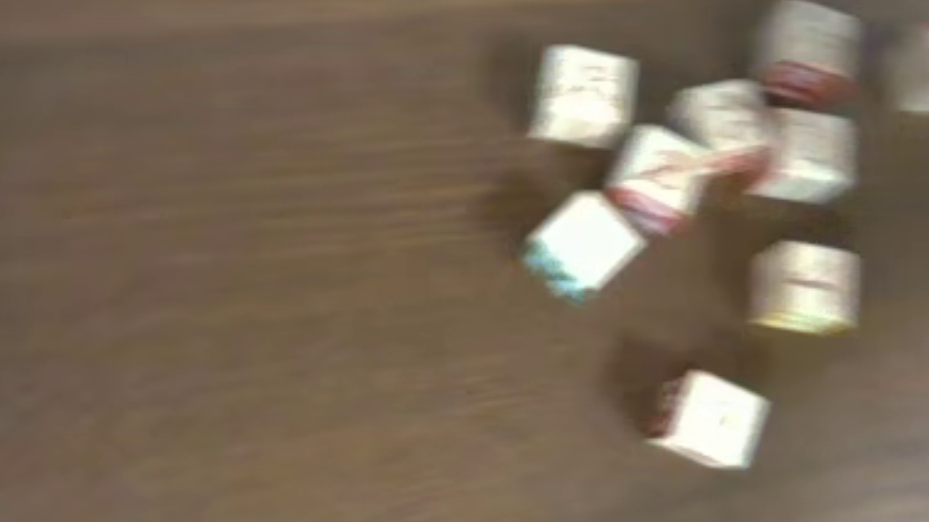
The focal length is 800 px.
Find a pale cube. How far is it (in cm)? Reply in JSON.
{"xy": [585, 77], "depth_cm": 32.8}
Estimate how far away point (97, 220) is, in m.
0.315
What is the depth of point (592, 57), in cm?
33.1
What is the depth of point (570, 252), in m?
0.317
